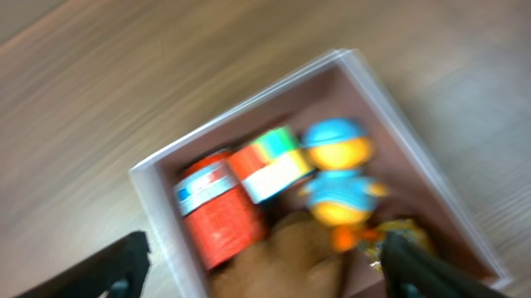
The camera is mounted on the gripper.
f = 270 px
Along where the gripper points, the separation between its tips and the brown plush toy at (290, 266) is 7cm.
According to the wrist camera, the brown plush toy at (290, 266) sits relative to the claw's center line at 9cm down.
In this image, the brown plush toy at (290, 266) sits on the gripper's right.
